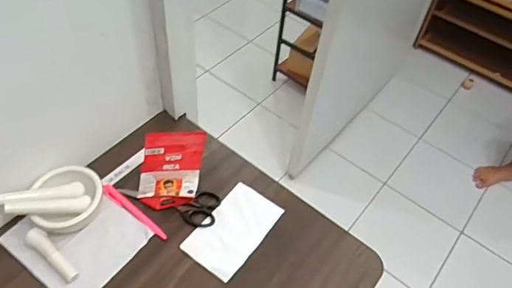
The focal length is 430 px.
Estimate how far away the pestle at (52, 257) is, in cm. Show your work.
Endpoints: (29, 230), (77, 277)
Physical size ≈ 9.0 cm
Size in the image = √((77 − 29)² + (277 − 230)²) = 67 px
Depth = focal length × physical size / size in the image = 430 × 9.0 / 67 = 57.8 cm
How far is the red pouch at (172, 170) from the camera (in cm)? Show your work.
Endpoints: (170, 132), (170, 207)
Physical size ≈ 10.9 cm
Size in the image = 207 − 132 = 75 px
Depth = focal length × physical size / size in the image = 430 × 10.9 / 75 = 62.5 cm
